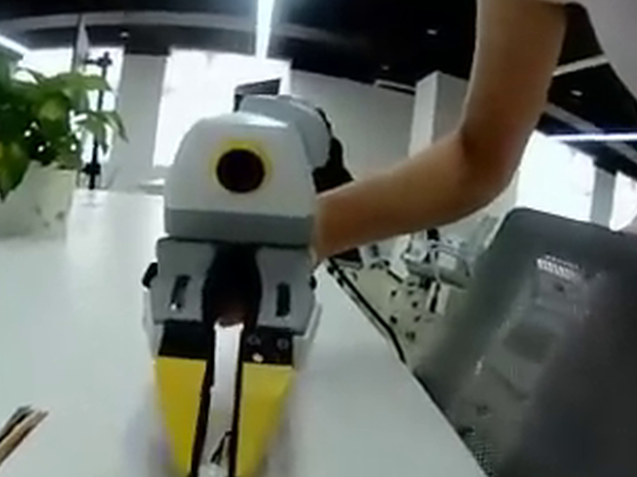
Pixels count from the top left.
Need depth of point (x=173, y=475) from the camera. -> 17 cm
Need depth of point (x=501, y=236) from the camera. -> 36 cm
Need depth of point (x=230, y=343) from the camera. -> 34 cm
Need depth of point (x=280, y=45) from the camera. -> 515 cm
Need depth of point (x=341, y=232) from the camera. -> 36 cm
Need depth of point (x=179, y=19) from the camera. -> 448 cm
